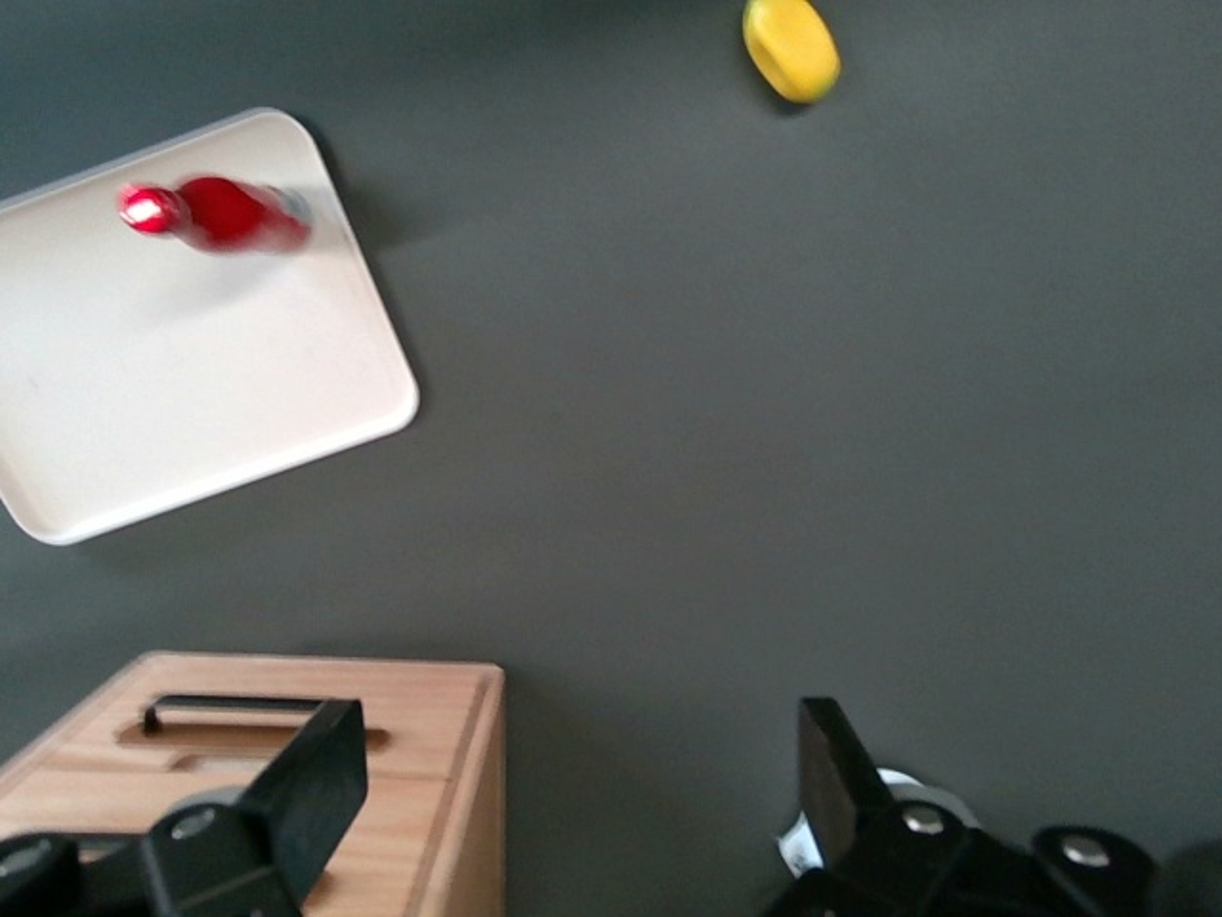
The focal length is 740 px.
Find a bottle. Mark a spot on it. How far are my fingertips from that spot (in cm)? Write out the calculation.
Where the fingertips would meet: pixel (573, 712), depth ~ 15.5 cm
Bottle: pixel (218, 214), depth ~ 44.8 cm
Ahead = object depth - fingertip depth = 44.8 - 15.5 = 29.3 cm
Right of the fingertips ~ -23.7 cm
Down from the fingertips ~ -20.4 cm
Straight-line distance = sqrt(ahead**2 + right**2 + down**2) = sqrt(29.3**2 + (-23.7)**2 + (-20.4)**2) = 42.9 cm
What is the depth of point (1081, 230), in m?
0.584
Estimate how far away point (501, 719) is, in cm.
63.2
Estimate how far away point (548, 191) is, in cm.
55.8
